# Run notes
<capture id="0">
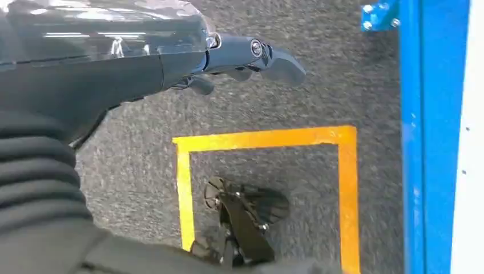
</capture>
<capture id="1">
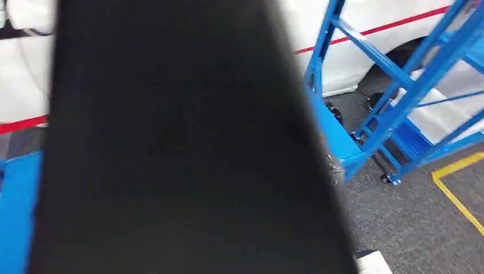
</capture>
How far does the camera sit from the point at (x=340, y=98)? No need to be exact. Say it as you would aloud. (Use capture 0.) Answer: Three hundred one millimetres
